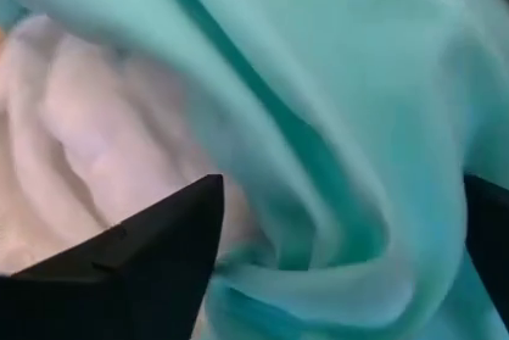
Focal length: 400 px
can u tell if the white garment seen at (x=60, y=149) is left or right of gripper
(A) left
(B) right
A
How far forward along the gripper's pointing direction does the white garment seen at (x=60, y=149) sit relative to the gripper's fingertips?
(A) 3.4cm
(B) 1.9cm
(C) 6.1cm
(D) 10.8cm
A
I need to point straight at the teal-blue garment seen at (x=341, y=38). How much left/right, how much up/down?
(A) left: 0.3cm and down: 4.4cm
(B) left: 0.3cm and up: 4.4cm
B
Tell me the distance from the viewpoint to the teal-blue garment seen at (x=341, y=38).
(A) 4.2cm
(B) 39.4cm
(C) 8.8cm
(D) 18.6cm
C
